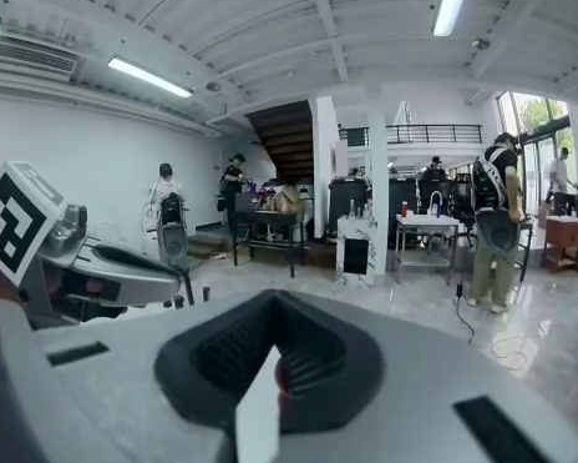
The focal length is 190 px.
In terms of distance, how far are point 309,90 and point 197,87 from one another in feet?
5.396

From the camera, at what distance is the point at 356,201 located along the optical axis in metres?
2.655

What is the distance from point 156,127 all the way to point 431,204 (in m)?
4.718

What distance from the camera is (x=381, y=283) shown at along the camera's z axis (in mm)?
2248

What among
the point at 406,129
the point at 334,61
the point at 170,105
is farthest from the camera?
the point at 406,129

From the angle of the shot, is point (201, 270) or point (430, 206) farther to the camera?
point (201, 270)

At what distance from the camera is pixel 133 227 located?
8.822 feet

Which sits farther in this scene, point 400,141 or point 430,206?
point 400,141

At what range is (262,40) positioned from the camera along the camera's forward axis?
1436 mm

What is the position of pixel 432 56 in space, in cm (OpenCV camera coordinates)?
(193.8, -215.6, 148.1)

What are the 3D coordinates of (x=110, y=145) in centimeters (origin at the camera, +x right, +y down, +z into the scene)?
(-283.6, -125.3, 205.8)

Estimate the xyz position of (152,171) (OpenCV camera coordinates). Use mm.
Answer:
(-2509, -1028, 2862)

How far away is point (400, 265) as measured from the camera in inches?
85.64

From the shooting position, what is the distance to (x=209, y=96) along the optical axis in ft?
8.340

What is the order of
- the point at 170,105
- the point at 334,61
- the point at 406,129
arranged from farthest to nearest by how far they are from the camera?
the point at 406,129 → the point at 170,105 → the point at 334,61

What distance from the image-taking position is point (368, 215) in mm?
2398

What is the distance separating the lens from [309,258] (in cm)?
290.9

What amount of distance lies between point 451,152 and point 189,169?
29.662ft

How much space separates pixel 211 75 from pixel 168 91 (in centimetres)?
96.4

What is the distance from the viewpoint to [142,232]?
9.346 feet

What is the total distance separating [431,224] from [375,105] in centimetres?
169.5

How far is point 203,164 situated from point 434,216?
4.514 m
